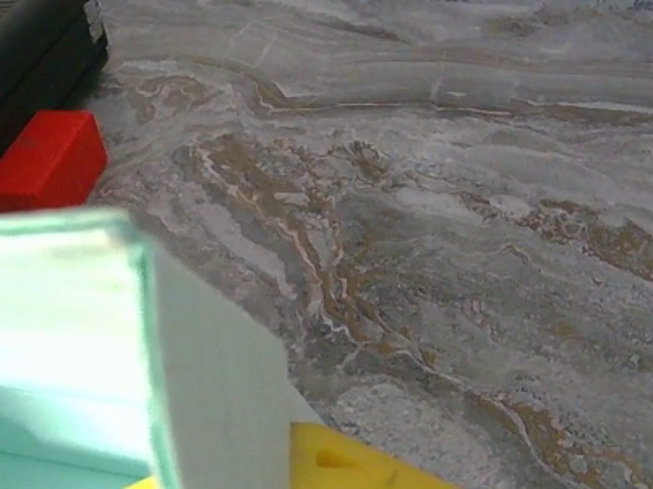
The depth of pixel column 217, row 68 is 14.5 inches.
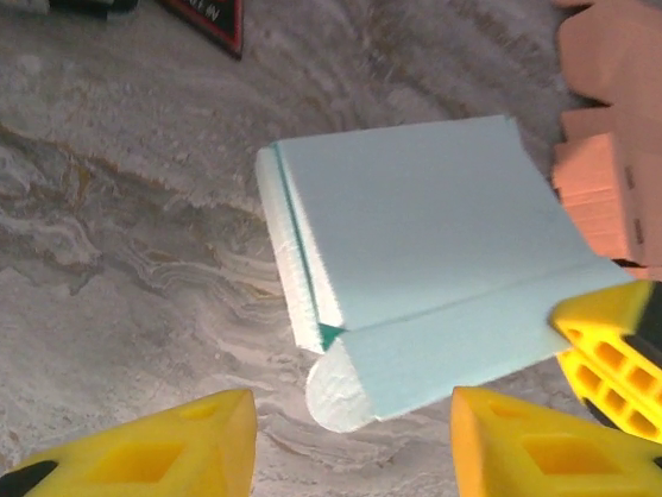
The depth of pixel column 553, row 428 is 2.8 inches.
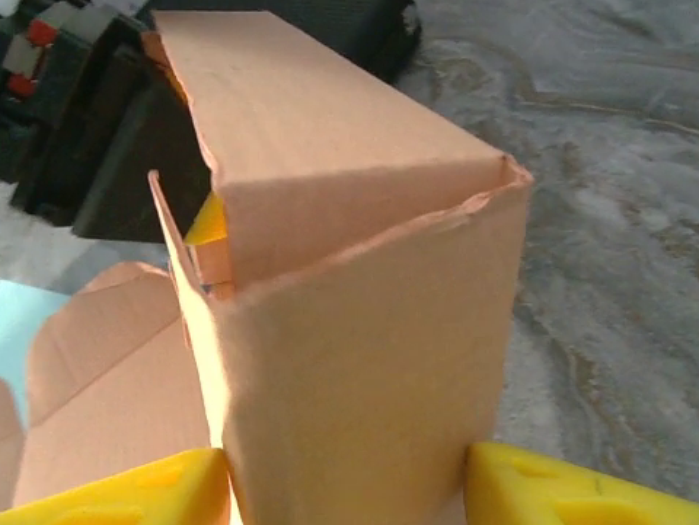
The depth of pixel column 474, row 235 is 2.9 inches.
